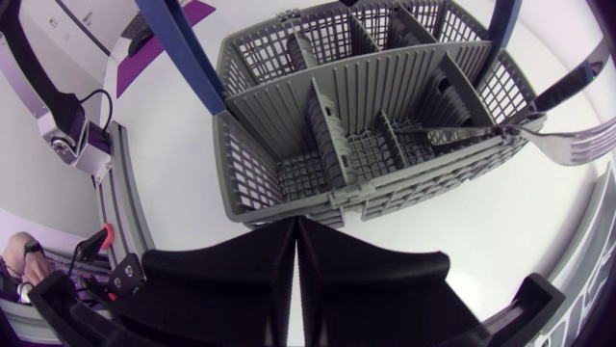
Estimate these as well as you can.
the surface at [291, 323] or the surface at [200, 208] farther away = surface at [200, 208]
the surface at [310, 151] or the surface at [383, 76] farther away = surface at [310, 151]
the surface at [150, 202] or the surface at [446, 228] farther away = surface at [150, 202]
